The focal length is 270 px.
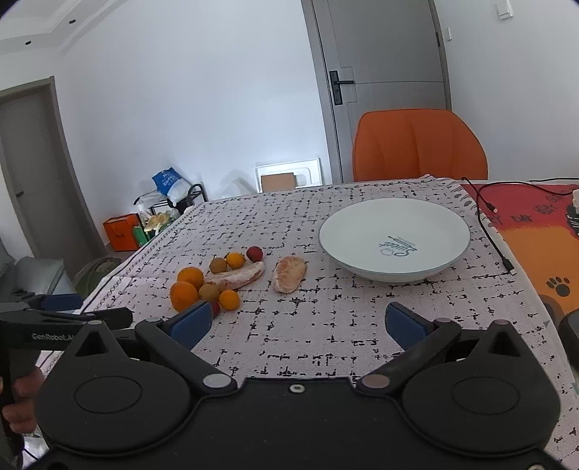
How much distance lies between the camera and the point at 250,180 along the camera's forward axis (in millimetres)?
1945

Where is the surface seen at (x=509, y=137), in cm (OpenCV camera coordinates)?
(93.6, -44.7, 85.6)

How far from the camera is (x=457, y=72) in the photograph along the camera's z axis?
3.870 feet

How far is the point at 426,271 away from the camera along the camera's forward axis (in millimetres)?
253

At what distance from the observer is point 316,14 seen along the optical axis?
1280 mm

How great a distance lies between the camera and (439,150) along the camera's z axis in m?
0.780

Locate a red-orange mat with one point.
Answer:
(543, 231)

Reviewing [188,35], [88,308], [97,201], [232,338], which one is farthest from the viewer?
[97,201]

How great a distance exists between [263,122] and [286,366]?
1770mm

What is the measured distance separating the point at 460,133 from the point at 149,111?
83.55 inches

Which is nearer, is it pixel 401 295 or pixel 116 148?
pixel 401 295

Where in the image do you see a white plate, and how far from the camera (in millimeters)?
(394,239), 375 millimeters

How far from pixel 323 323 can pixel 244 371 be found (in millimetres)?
94

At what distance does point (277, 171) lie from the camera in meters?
1.856

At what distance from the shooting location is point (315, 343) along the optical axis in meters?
0.246

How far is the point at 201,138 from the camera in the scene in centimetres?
184.0

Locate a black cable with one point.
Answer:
[507,264]

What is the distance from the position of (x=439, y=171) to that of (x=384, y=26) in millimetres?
1218

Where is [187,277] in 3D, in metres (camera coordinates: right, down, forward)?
(-0.146, 0.052, 0.338)

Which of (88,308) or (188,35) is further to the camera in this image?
(188,35)
